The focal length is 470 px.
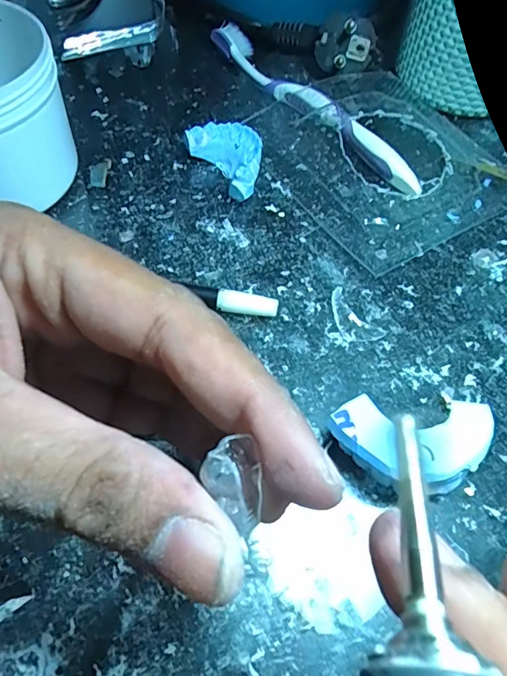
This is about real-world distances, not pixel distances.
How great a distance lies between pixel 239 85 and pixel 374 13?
151 millimetres

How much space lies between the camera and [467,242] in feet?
0.781

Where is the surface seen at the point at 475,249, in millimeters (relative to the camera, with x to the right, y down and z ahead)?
(112, -45, 236)

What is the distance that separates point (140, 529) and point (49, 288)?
5.2 centimetres

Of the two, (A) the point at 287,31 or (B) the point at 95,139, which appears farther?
(A) the point at 287,31

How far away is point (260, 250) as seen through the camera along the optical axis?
0.738 ft

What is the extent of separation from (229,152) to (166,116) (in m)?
0.058

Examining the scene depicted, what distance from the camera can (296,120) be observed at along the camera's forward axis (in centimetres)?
26.8

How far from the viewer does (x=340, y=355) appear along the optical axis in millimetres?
197

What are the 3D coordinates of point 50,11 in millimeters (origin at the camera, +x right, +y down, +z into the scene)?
(-142, -228, 327)

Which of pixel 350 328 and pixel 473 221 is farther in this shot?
pixel 473 221

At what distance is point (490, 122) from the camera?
301 mm

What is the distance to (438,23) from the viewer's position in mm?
267

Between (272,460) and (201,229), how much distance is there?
0.529 ft

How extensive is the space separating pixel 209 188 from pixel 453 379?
152 mm

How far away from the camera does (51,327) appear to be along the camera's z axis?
10.4 centimetres

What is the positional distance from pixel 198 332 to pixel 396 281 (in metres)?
0.151

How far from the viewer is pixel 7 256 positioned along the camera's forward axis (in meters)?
0.098

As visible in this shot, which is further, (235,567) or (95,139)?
(95,139)

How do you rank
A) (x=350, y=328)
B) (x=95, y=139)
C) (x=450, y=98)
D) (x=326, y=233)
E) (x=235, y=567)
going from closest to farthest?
(x=235, y=567), (x=350, y=328), (x=326, y=233), (x=95, y=139), (x=450, y=98)

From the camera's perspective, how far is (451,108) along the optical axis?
0.294 metres

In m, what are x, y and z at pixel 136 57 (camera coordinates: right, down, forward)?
(-0.076, -0.182, 0.305)

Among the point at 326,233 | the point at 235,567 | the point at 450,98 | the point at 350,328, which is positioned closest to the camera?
the point at 235,567
